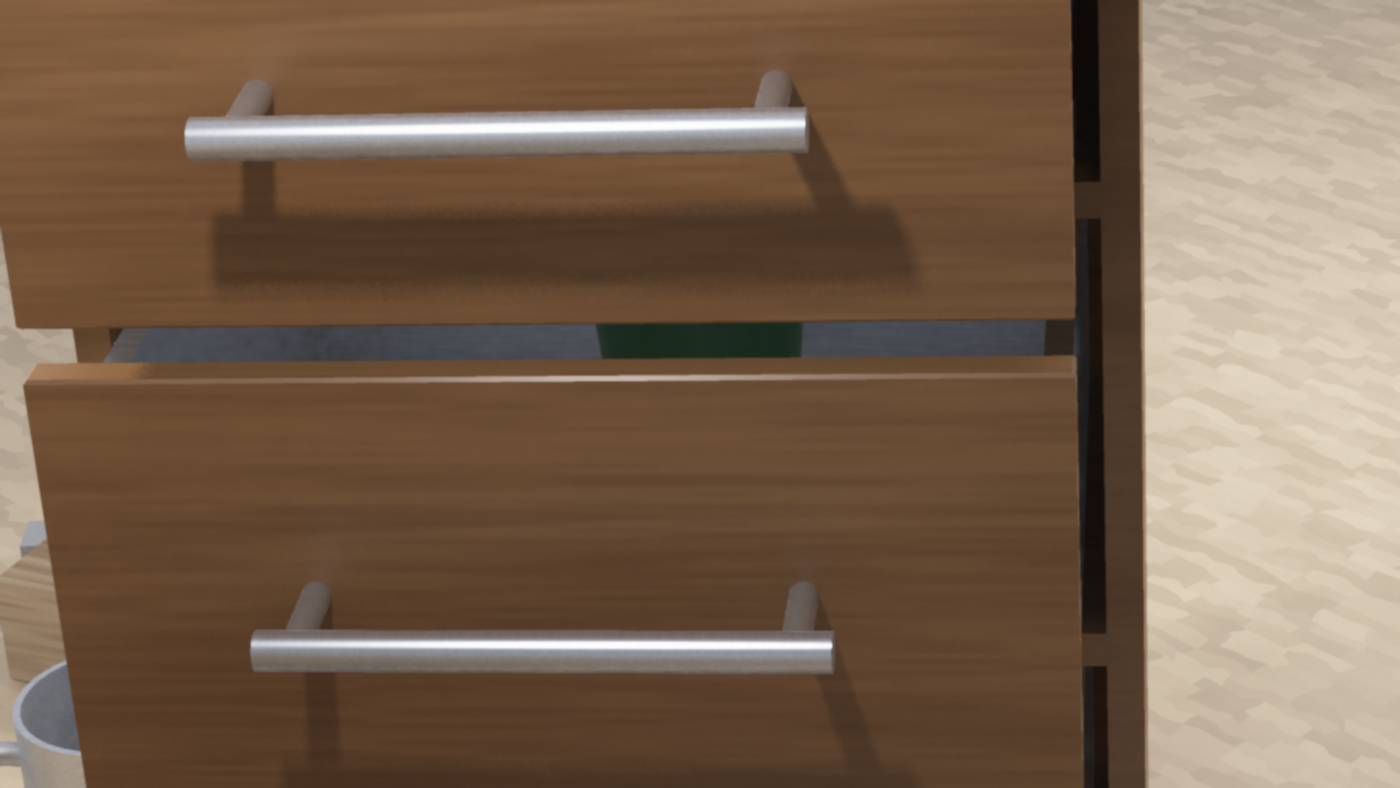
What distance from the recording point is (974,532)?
3.073ft

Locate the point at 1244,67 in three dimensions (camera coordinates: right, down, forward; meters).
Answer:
(0.342, -0.205, 2.273)

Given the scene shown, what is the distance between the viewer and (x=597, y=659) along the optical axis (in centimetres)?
92.5

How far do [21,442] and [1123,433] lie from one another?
990mm

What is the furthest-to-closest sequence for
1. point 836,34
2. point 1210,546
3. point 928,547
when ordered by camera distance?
point 1210,546 > point 928,547 > point 836,34

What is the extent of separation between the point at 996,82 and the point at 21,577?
86.4 cm

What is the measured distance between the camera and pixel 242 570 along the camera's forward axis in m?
0.97

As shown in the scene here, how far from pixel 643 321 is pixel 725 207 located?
3.9 centimetres

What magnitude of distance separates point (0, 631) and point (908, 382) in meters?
0.89

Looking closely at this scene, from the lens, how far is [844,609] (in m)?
0.95

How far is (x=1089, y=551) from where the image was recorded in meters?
1.10

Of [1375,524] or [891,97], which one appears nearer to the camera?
[891,97]

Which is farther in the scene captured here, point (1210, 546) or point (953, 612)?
point (1210, 546)

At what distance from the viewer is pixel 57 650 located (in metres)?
1.65

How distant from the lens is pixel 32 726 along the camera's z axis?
4.857ft

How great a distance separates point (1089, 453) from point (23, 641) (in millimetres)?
664

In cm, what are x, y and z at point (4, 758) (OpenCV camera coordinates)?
(-28.0, 14.7, 145.8)

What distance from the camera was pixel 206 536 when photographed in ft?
3.16

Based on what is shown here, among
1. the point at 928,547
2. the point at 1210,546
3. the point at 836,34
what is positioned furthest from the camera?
the point at 1210,546

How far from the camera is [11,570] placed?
1.65m

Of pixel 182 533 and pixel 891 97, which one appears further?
pixel 182 533

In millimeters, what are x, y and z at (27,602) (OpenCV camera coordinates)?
(-305, 95, 1641)

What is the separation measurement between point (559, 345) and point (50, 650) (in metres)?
0.51
